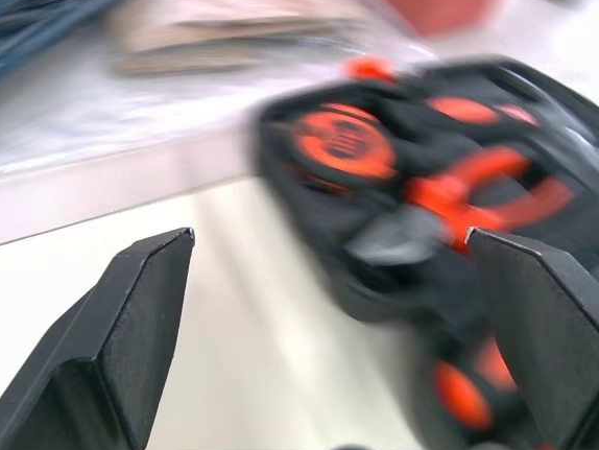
| nearest to cam (the spot at [582, 199]|the spot at [313, 220]) | spot at [313, 220] |
| the spot at [140, 169] distance from viewpoint (mm) | 219 |
| depth at the spot at [389, 276] (mm) | 175 |
| farther target (the spot at [568, 92], the spot at [480, 213]) | spot at [568, 92] |
| the spot at [555, 220]–the spot at [582, 199] distance (mm) | 31 |
| line length the spot at [568, 92] to the spot at [140, 169] (mm) | 290 |
